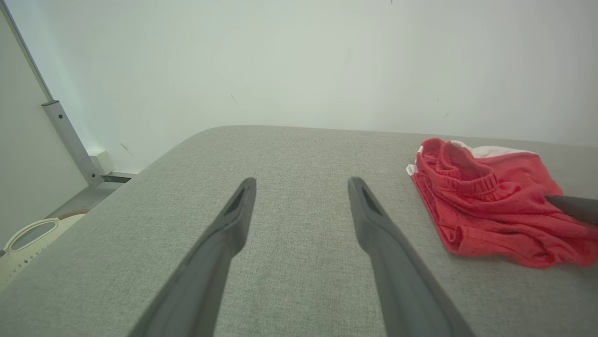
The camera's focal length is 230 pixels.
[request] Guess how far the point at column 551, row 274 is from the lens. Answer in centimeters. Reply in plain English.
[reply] Around 19.5 centimetres.
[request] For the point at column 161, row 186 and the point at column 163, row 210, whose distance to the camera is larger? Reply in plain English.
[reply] I'd go with the point at column 161, row 186.
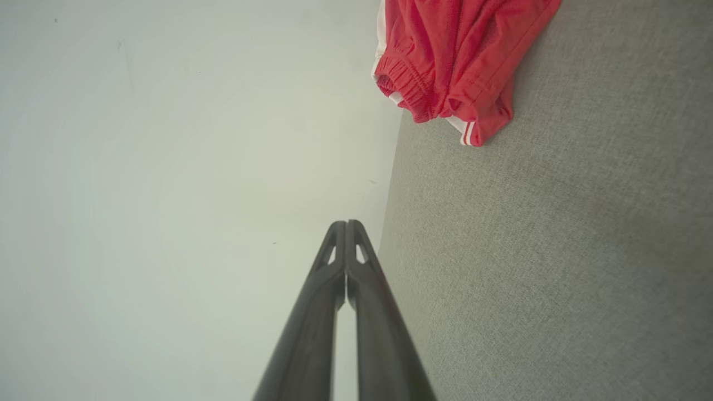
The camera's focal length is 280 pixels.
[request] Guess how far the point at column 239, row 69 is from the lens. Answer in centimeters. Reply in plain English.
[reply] Around 42.8 centimetres.
